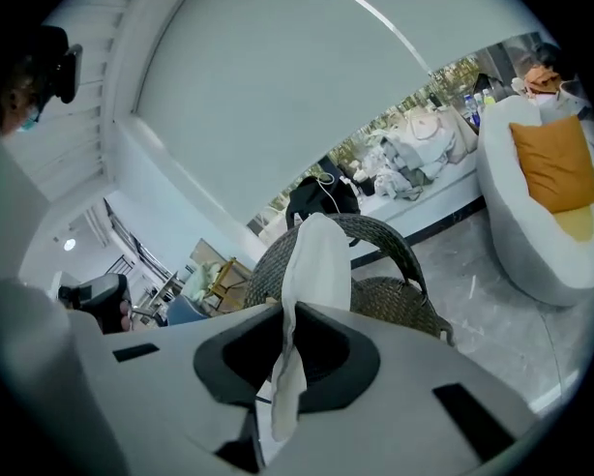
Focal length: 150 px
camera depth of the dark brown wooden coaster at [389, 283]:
not in the image
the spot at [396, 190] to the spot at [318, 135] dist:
0.512 m
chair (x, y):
[390, 292]
